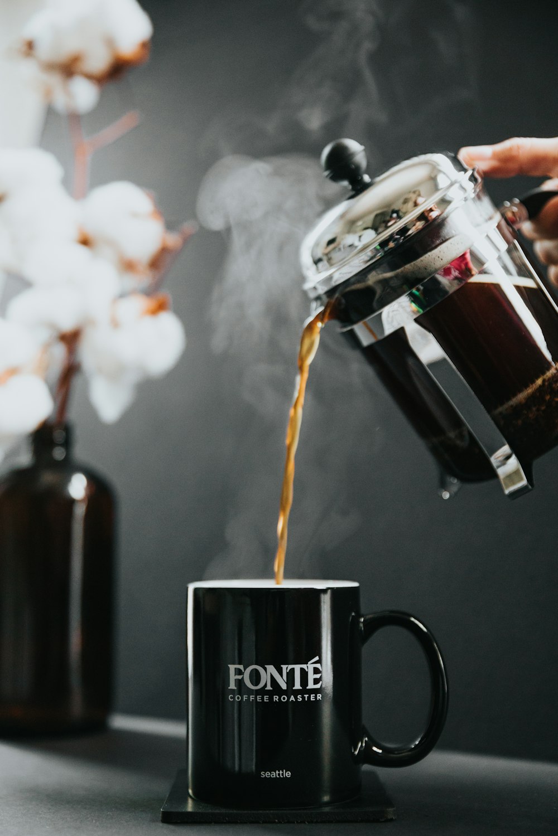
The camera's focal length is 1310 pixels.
Tell me the distance from the viewpoint to the mug rim. Report lengths in mm. Digits only.
626
Can you estimate how wide the metal lid of french press actually is in mm? Digits only.
91
Straight-line distance, the pouring coffee stream at pixel x=293, y=428 to the black ceramic mug at pixel x=288, y=693 in mm? Digits only.
168
Size comparison between the black square coaster and the pouring coffee stream at pixel x=293, y=428, please. Which is bigger?
pouring coffee stream
farther from camera: the pouring coffee stream at pixel x=293, y=428 or the metal lid of french press?
pouring coffee stream
